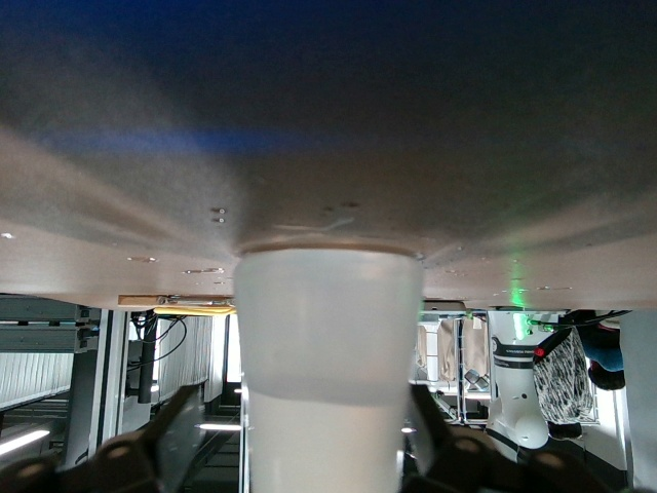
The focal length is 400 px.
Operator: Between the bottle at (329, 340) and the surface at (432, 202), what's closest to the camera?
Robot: The surface at (432, 202).
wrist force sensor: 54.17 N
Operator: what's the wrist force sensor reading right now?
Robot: the wrist force sensor reads 54.17 N.
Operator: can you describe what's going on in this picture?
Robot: the view looks upside down, with a dark, scuffed tabletop filling the upper part and a translucent whitish container standing on it between two dark gripper fingers. behind it there's a workshop-like space with a white robot arm, cables and bright lights. a green glow shows on the arm and reflects off the table.
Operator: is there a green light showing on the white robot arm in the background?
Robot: yes, there's a green light glowing on it.
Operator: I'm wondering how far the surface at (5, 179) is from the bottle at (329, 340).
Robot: 82 mm.
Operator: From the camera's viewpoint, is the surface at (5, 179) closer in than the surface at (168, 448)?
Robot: Yes.
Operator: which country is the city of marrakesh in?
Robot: morocco
